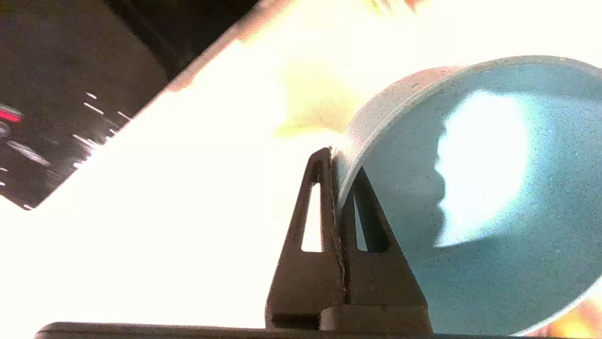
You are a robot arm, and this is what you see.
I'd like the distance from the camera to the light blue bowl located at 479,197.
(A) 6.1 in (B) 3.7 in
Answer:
A
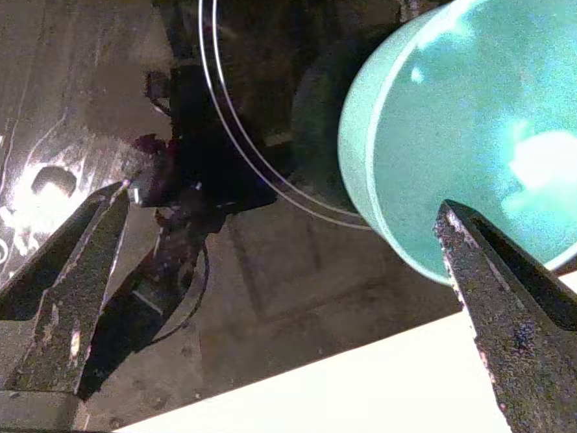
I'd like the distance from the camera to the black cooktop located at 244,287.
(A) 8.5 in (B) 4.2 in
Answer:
A
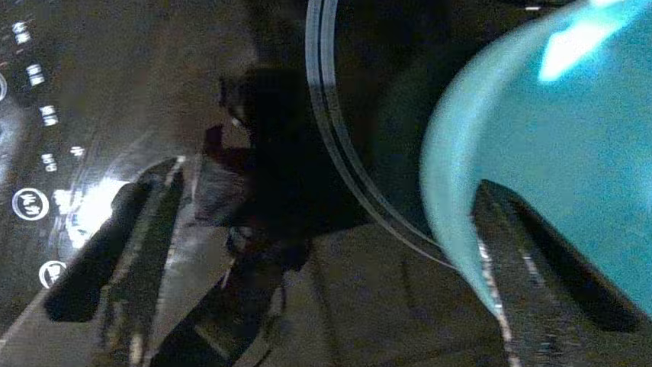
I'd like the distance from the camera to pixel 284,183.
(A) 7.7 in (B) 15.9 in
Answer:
A
